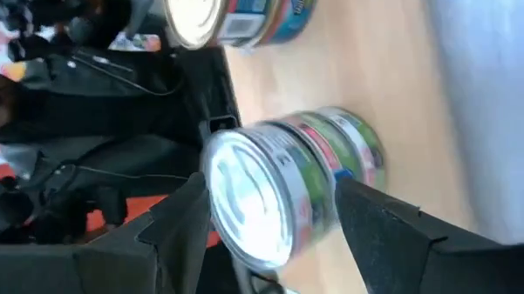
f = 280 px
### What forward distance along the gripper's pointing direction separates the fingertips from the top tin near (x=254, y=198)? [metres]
0.037 m

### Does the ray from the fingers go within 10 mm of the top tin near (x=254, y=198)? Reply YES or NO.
NO

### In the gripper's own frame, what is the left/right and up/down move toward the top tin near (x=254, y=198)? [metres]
0.007 m left; 0.029 m down

